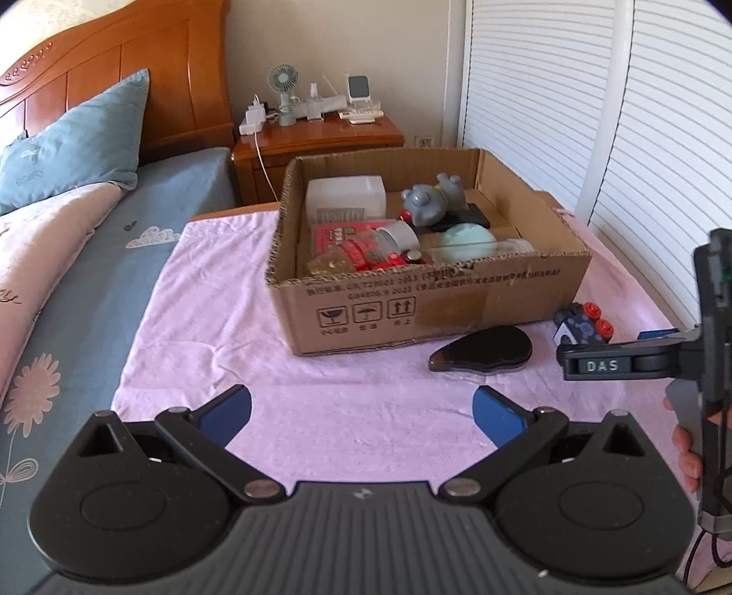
> Is pixel (422, 170) more distant from the camera than 90 cm?
no
> Which has more distance from the camera: pixel (422, 135) or pixel (330, 325)?
pixel (422, 135)
> Is pixel (392, 100) nearer than 200 cm to the camera or not?
yes
